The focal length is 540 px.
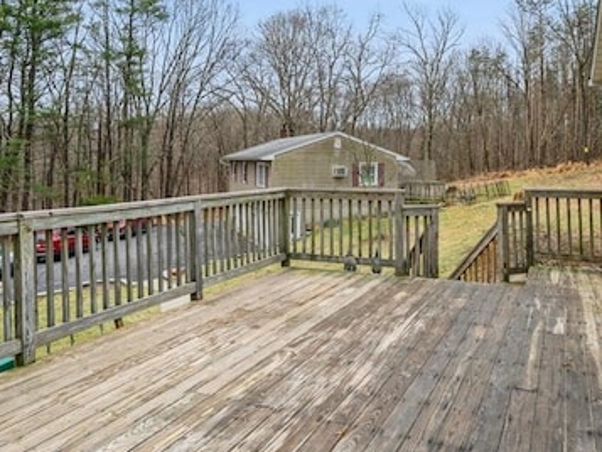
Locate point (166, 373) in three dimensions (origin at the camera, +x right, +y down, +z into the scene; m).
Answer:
(-0.79, 0.87, 3.36)

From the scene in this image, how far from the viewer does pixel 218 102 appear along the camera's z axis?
26907 millimetres

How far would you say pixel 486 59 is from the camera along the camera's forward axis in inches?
1079

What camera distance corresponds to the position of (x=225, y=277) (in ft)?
17.6

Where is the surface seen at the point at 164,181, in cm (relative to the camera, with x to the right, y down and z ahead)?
(-634, -217, 2573)

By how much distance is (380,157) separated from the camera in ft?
76.8

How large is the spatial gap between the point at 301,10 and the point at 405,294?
27.0m

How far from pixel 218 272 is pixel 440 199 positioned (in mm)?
16824

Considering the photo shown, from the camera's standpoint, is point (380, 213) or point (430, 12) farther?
point (430, 12)

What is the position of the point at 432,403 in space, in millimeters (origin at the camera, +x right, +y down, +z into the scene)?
(689, 915, 2838)

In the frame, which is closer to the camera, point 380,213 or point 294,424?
point 294,424

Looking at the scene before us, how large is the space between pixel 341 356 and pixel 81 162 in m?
21.1

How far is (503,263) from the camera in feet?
20.6

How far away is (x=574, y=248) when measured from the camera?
21.2ft

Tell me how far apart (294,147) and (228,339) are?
17143mm

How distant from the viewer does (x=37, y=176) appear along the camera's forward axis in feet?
67.8

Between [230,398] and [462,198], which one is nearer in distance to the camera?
[230,398]

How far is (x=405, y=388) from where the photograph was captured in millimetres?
3035

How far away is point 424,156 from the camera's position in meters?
29.5

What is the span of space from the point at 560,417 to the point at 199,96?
25164 mm

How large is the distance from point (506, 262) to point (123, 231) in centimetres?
424

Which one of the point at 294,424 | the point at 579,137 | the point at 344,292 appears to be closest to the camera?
the point at 294,424

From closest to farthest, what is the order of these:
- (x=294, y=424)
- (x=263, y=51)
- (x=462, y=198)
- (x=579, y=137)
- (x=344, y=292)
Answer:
(x=294, y=424) → (x=344, y=292) → (x=462, y=198) → (x=579, y=137) → (x=263, y=51)
